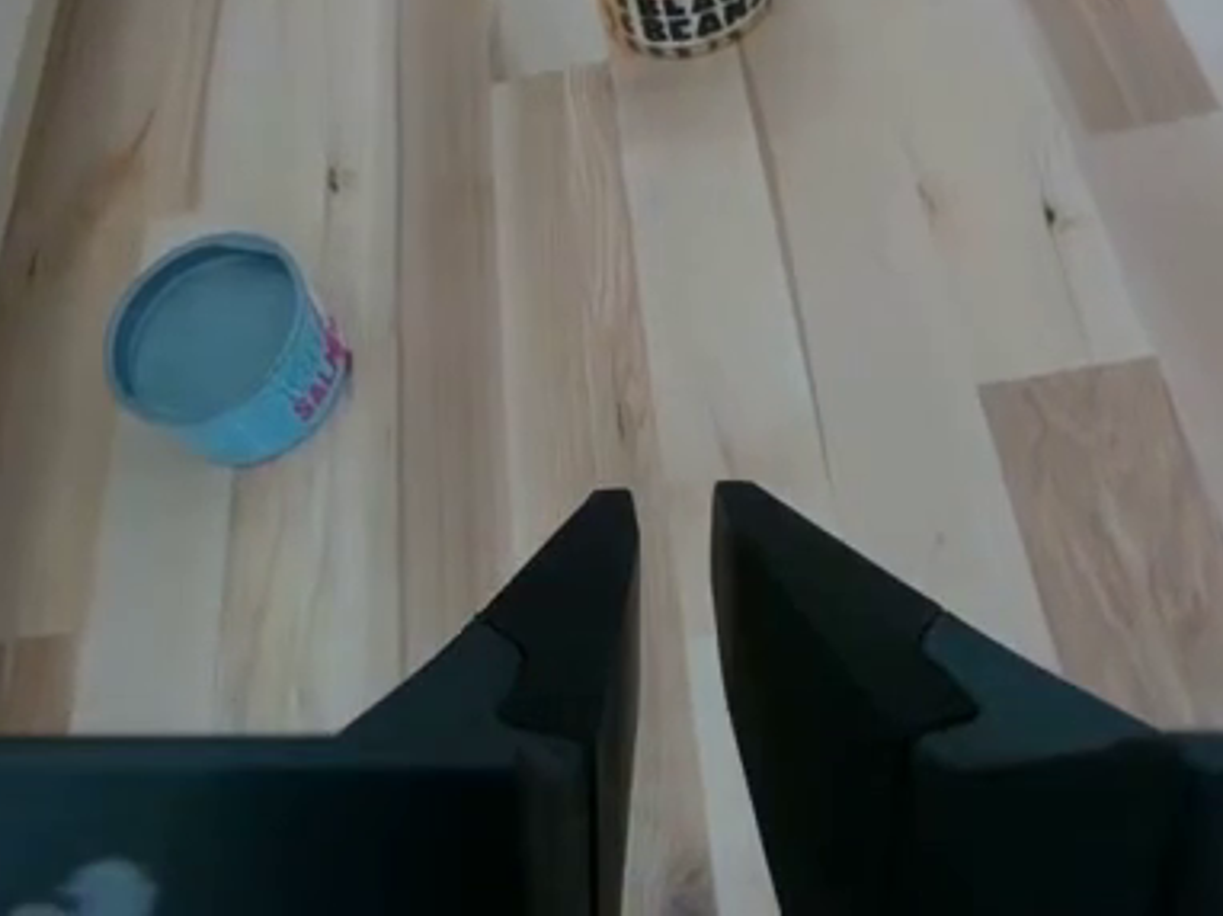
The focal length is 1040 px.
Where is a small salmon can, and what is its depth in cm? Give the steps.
Position in the image: (225, 341)
Opposite edges: (159, 260), (285, 449)
Apparent size = √((285 - 159)² + (449 - 260)²) = 227 px
Physical size ≈ 7.2 cm
Depth = focal length × physical size / apparent size = 1040 × 7.2 / 227 = 33.0 cm
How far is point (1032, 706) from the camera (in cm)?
6.1
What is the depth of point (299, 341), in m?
0.304
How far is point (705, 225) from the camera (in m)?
0.328
